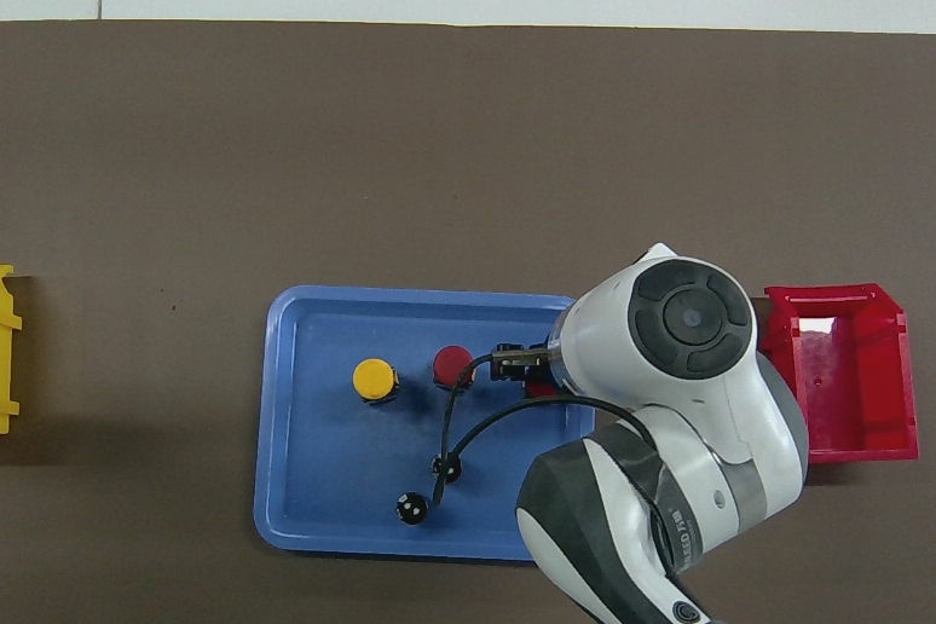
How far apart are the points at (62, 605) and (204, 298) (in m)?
0.338
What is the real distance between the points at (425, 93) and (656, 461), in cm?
57.1
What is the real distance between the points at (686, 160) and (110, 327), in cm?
63.1
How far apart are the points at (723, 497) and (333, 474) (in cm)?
46.4
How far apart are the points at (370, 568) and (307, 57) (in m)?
0.545
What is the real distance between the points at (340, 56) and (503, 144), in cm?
19.9
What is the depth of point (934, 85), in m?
0.892
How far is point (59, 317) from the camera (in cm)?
85.6
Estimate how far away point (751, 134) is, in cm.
88.7
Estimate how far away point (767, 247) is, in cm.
87.9
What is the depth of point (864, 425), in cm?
84.5
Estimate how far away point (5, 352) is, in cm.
83.9
